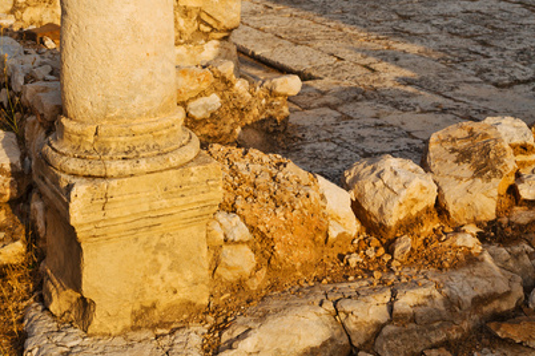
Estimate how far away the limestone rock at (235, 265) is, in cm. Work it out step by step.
Edges: (216, 263), (256, 263)
Actual span: about 15.3 cm
Apparent span = 256 - 216 = 40 px
Focal length: about 840 px
Distance = focal length * actual span / apparent span = 840 * 15.3 / 40 = 321.3 cm
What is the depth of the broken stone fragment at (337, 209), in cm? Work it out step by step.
Edges: (317, 174), (330, 244)
Actual span: about 29.9 cm
Apparent span = sqrt((330 - 317)^2 + (244 - 174)^2) = 71 px
Distance = focal length * actual span / apparent span = 840 * 29.9 / 71 = 353.7 cm
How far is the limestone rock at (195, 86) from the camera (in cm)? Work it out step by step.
Edges: (176, 81), (213, 81)
Actual span: about 20.2 cm
Apparent span = 213 - 176 = 37 px
Distance = focal length * actual span / apparent span = 840 * 20.2 / 37 = 458.6 cm
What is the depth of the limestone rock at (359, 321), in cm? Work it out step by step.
Edges: (361, 294), (360, 348)
Actual span: about 19.6 cm
Apparent span = sqrt((361 - 360)^2 + (348 - 294)^2) = 54 px
Distance = focal length * actual span / apparent span = 840 * 19.6 / 54 = 304.9 cm
